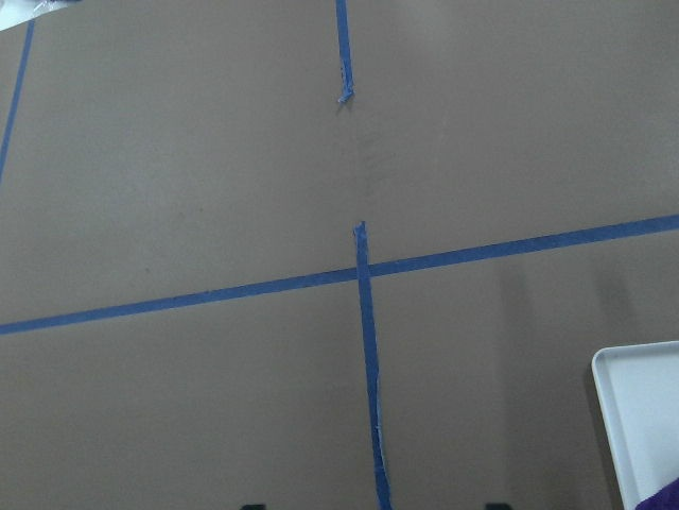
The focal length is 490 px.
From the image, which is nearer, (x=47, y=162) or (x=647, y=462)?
(x=647, y=462)

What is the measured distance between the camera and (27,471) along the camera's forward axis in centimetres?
42.6

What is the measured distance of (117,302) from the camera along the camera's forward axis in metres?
0.45

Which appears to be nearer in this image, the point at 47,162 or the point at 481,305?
the point at 481,305

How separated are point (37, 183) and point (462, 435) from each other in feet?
1.68

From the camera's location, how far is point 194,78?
1.702ft

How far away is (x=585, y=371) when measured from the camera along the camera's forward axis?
31.4cm

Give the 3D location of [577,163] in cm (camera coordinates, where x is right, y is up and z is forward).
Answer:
(17.3, 6.9, 35.9)

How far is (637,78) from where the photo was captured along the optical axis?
365mm

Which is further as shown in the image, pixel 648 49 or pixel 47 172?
pixel 47 172

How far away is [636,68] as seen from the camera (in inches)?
14.48

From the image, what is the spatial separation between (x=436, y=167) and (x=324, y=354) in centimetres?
17.2

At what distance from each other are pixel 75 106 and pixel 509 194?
492 mm

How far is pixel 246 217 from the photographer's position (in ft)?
1.44

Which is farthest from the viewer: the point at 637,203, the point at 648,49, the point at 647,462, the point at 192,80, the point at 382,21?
the point at 192,80

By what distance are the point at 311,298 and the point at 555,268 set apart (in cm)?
18.1

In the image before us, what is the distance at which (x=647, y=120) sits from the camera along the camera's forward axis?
0.35m

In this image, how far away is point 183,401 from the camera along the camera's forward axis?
39.9 centimetres

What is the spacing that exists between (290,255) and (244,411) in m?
0.13

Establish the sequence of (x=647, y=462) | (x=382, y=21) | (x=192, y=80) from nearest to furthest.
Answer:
(x=647, y=462), (x=382, y=21), (x=192, y=80)

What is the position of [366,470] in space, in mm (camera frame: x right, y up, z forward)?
(18, -145, 338)

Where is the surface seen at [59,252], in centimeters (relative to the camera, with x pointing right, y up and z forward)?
(-28.3, 0.6, 49.9)

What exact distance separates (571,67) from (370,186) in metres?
0.18
